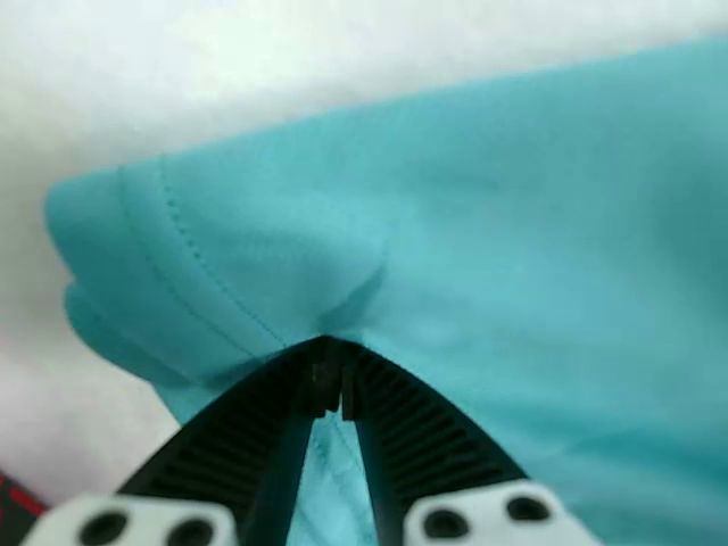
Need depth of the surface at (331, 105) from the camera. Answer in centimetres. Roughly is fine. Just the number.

11

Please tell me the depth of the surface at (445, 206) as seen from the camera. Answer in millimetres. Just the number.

122

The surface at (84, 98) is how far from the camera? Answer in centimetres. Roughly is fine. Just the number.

10

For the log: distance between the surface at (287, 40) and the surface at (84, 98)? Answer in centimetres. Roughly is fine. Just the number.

4

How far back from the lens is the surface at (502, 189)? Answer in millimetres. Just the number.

121

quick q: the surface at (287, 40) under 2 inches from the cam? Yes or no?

no

